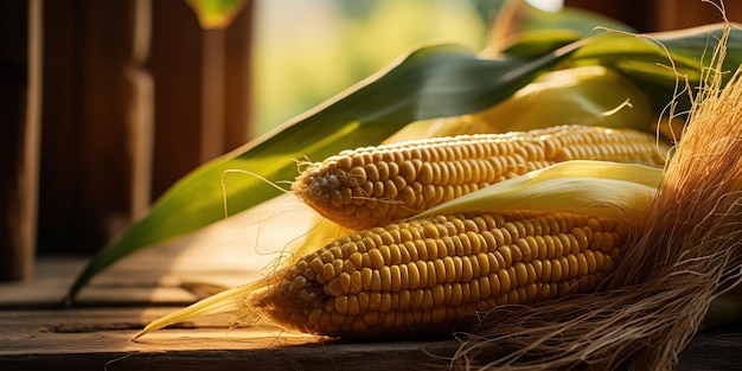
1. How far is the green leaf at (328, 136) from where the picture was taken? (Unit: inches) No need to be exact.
23 inches
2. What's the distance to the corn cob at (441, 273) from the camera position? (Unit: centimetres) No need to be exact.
50 centimetres
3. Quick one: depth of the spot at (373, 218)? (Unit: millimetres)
530 millimetres
